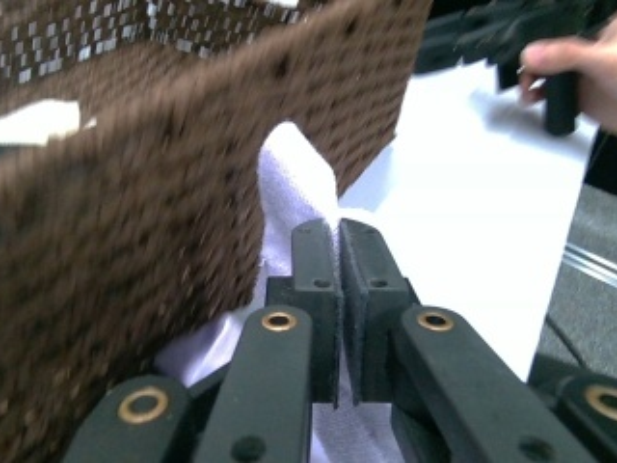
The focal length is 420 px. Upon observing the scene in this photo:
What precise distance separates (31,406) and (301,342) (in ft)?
0.319

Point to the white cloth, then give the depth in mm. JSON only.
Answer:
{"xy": [299, 184], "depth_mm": 112}

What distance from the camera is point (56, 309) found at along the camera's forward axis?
106 millimetres

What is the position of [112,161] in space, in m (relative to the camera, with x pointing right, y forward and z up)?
(-0.047, 0.098, 0.017)

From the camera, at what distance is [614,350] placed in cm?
105.1

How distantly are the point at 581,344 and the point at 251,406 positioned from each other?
1.235m

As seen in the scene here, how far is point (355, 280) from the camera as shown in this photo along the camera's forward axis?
85 millimetres

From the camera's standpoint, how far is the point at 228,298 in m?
0.195

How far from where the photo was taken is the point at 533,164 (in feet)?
1.080

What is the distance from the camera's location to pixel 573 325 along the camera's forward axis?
108.9 centimetres

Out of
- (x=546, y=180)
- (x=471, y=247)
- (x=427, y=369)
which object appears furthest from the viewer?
(x=546, y=180)

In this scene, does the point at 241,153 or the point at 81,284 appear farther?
the point at 241,153

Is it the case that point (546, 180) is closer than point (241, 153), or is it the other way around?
point (241, 153)

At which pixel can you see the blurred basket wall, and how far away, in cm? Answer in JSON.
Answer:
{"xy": [76, 280], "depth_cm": 10.7}

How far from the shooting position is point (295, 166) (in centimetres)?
11.1

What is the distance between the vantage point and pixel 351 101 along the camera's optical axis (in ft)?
0.707

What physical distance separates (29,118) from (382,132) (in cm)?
22.1

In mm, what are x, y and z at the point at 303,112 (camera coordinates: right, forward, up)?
(-2, 174, 49)

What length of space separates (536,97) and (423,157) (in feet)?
0.394
